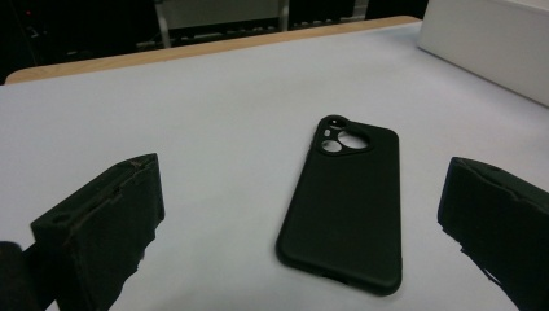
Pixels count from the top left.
need width of the case
Around 7.6 centimetres, I'd say.
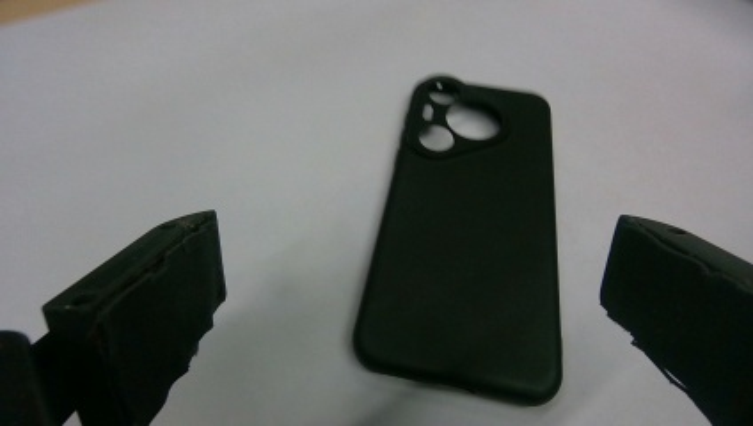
need width of the black phone case
Around 7.6 centimetres, I'd say.
